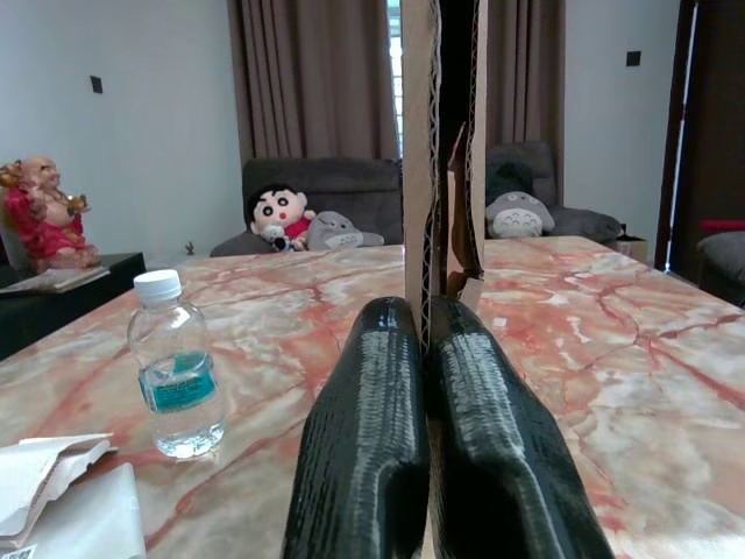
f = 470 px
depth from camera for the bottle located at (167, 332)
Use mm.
327 mm
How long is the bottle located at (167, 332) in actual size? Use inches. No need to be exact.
5 in
